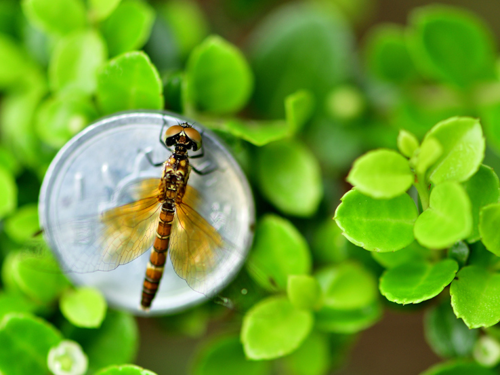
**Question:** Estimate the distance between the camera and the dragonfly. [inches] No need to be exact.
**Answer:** ~3 in.

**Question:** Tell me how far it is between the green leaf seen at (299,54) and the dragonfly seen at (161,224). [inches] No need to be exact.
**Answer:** ~1 in.

